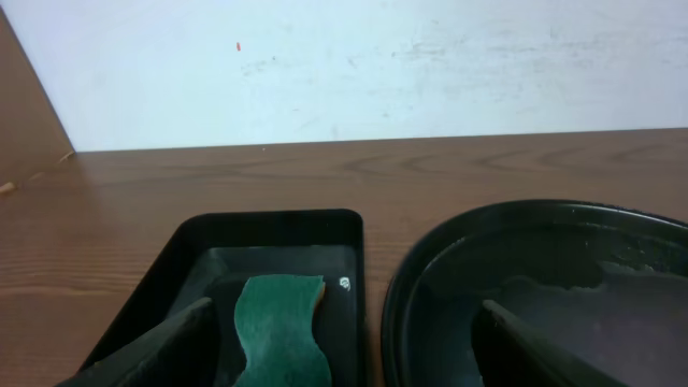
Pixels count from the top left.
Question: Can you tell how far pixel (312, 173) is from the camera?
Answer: 525 millimeters.

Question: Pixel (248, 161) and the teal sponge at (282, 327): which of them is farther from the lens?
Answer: Pixel (248, 161).

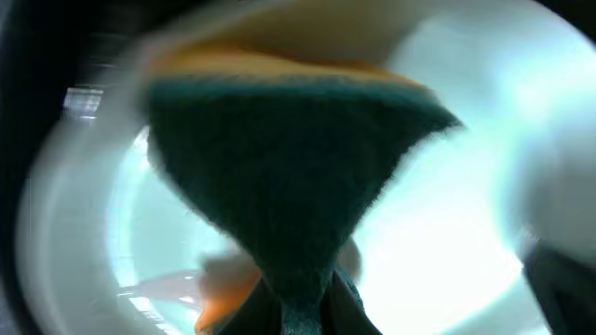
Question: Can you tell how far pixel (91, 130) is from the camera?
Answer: 87 millimeters.

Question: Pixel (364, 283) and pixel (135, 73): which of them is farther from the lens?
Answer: Pixel (364, 283).

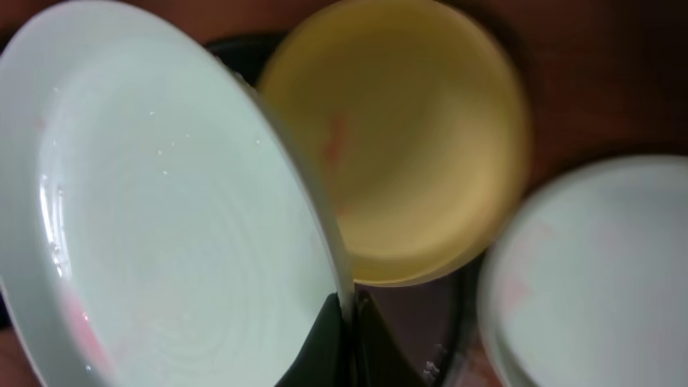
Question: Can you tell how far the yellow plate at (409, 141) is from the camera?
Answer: 250 millimeters.

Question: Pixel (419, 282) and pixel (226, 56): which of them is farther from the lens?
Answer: Pixel (226, 56).

